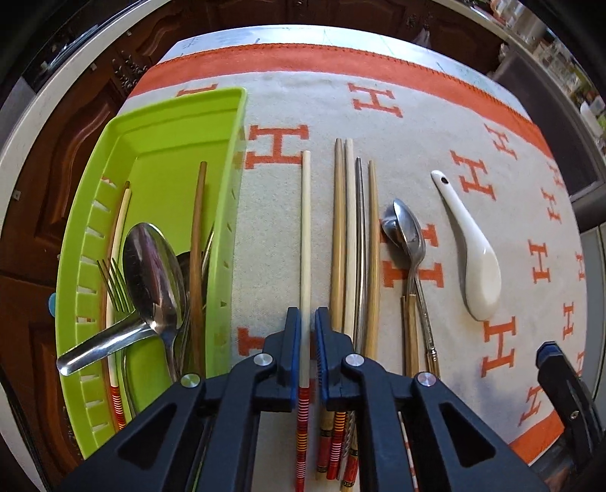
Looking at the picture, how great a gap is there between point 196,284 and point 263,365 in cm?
6.1

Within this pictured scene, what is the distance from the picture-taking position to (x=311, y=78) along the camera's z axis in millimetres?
177

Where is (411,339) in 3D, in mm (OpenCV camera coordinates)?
(66, 50, 123)

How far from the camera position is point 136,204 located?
140mm

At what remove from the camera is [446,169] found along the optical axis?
0.158 m

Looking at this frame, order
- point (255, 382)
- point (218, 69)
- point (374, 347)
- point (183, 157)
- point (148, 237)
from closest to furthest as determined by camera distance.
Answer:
point (255, 382) → point (148, 237) → point (374, 347) → point (183, 157) → point (218, 69)

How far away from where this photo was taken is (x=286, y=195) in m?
0.146

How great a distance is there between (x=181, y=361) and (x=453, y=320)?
175mm

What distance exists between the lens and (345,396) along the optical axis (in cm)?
6.6

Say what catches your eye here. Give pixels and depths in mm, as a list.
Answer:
- green tray (227,114): 128 mm
- white ceramic spoon (477,265): 123 mm
- metal spoon (153,269): 99 mm
- pale chopstick (305,235): 139 mm

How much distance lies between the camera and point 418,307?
0.430ft

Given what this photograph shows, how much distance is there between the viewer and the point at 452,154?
16.3 cm

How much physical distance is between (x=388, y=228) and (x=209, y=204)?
4.53 inches

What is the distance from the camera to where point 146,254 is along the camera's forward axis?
0.098 metres

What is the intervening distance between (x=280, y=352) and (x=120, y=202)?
0.539ft

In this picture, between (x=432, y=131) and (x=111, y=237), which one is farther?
(x=432, y=131)

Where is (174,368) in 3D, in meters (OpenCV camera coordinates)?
(-0.073, 0.064, 0.109)

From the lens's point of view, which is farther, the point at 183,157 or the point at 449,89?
the point at 449,89
